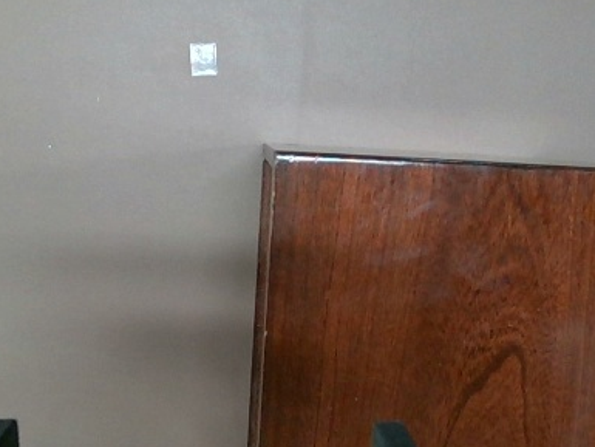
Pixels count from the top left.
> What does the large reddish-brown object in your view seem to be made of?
Polished or varnished wood
> So how far is the point at 152,93 from the small white tag near 201,61? Roughly is fine.
Close to 6 cm.
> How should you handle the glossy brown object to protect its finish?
Gently, without scraping its surface
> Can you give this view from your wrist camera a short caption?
Corner of a glossy brown panel against grey
> Is the point at 435,252 nearer the camera than the small white tag near 201,61, or is it the reverse?
the point at 435,252
> Estimate the distance between the camera and the point at 456,347. Roughly is fine.
Looks like 39 cm.
> Compare the depth of the spot near 462,348 and the point at 152,93; which is closer to the camera?
The spot near 462,348 is closer to the camera.
